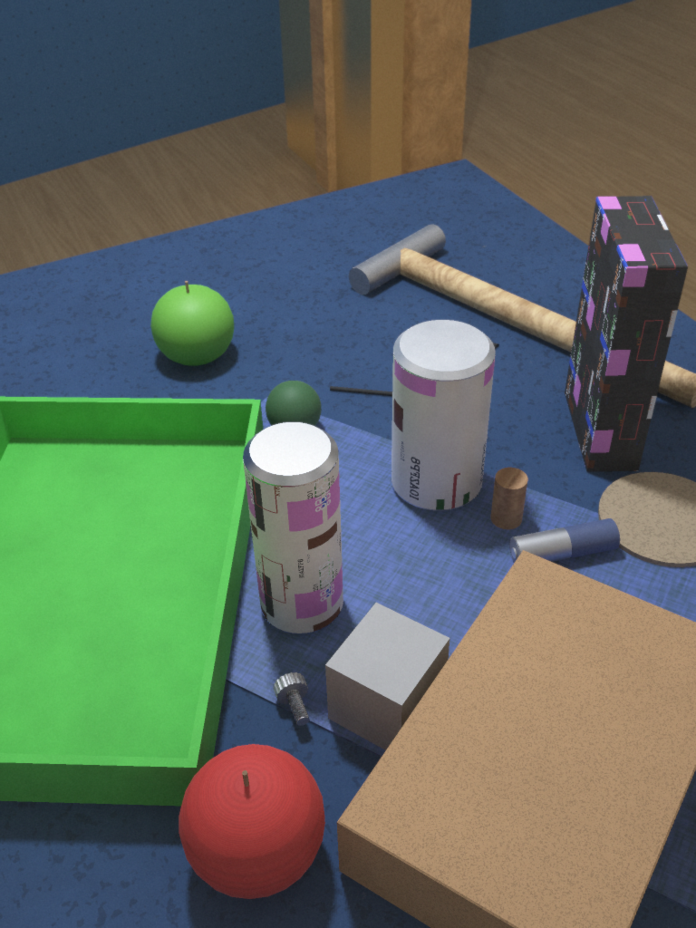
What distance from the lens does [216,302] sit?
798mm

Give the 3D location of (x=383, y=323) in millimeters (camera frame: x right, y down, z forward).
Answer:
(32, -125, 871)

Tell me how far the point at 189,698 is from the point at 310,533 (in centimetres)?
12.4

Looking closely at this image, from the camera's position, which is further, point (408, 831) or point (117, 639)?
point (117, 639)

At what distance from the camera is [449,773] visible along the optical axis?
48.1cm

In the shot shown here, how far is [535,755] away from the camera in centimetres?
48.8

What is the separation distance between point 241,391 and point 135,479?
13.0cm

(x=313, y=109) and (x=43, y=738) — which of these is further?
(x=313, y=109)

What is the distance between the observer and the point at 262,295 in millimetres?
910

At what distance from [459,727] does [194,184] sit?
8.115 ft

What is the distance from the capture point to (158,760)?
1.648 feet

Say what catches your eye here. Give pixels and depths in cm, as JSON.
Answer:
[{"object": "block", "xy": [382, 673], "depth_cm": 52.6}, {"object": "box", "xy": [623, 330], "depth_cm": 63.7}]

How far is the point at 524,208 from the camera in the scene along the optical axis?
102.8 centimetres

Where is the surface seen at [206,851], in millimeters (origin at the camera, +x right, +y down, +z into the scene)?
(-66, 181, 455)

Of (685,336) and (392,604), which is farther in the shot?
(685,336)

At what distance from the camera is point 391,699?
1.686 feet

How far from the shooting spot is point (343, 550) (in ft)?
2.178

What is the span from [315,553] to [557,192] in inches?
91.59
